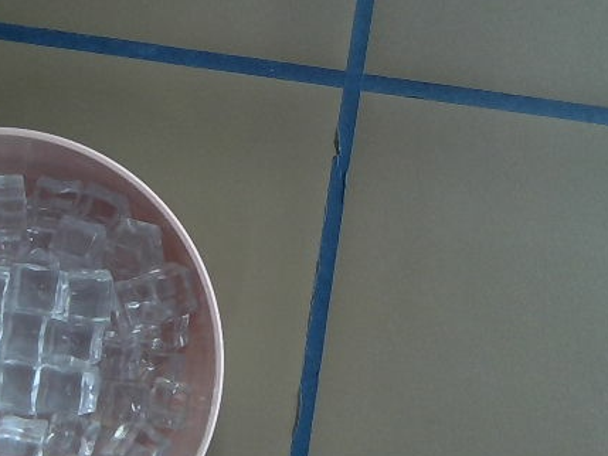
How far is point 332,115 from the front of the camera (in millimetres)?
381

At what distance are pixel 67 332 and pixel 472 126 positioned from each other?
25.0 centimetres

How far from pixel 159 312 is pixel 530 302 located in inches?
8.32

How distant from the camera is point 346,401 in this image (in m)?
0.382

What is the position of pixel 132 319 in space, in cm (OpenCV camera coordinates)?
(-8.5, 4.5, 32.4)

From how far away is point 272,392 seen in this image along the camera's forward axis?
38.0cm

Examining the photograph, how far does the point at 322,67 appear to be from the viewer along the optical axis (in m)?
0.381

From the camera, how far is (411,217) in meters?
0.383

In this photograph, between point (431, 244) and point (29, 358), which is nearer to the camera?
point (29, 358)

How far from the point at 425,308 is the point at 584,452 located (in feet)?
0.400

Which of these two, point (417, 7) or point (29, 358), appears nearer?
point (29, 358)

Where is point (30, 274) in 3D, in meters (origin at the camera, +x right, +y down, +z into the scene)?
(-0.136, 0.023, 0.323)

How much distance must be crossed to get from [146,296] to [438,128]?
0.627 ft

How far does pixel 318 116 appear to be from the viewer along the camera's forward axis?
0.381m

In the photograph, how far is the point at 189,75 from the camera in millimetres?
379

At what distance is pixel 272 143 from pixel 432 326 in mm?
140

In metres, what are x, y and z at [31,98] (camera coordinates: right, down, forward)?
(-0.160, -0.076, 0.376)

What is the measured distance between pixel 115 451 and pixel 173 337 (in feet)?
0.206

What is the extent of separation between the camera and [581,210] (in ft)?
1.266

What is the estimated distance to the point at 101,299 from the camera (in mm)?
323
